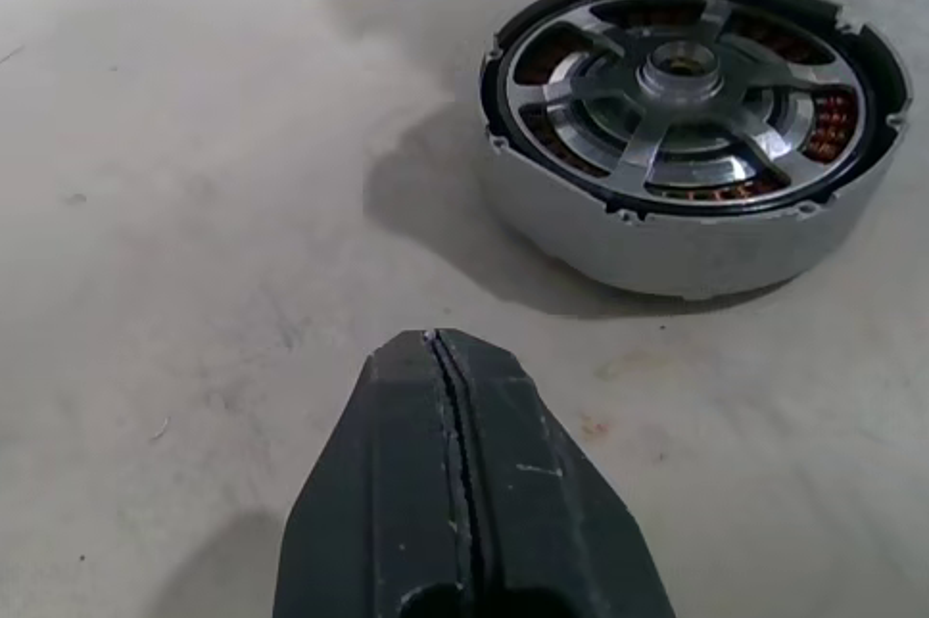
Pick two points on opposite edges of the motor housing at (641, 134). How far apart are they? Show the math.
Physical size ≈ 8.6 cm
Edges: (486, 134), (903, 134)
Apparent size = 903 - 486 = 417 px
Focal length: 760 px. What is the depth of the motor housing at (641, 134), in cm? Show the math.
Distance = focal length · physical size / apparent size = 760 · 8.6 / 417 = 15.7 cm
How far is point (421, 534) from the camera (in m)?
0.06
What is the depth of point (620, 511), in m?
0.07
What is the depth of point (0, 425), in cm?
17.3
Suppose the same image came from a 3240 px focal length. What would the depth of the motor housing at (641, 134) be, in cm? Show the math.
Distance = focal length · physical size / apparent size = 3240 · 8.6 / 417 = 66.8 cm
